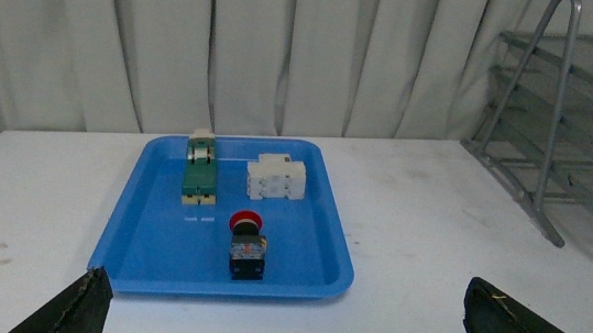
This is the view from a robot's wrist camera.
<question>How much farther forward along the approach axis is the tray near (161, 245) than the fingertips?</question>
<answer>33.2 cm</answer>
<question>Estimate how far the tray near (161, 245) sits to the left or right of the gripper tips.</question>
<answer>left: 10.2 cm</answer>
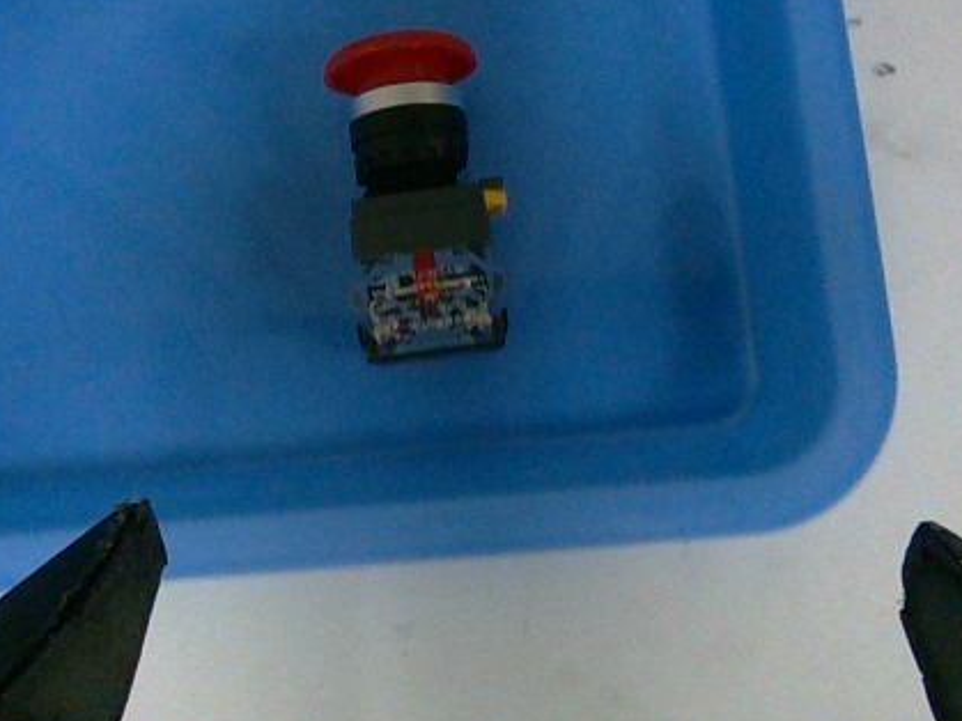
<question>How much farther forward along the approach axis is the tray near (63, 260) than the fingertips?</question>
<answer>14.7 cm</answer>
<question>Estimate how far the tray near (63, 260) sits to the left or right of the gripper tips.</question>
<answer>left: 11.0 cm</answer>
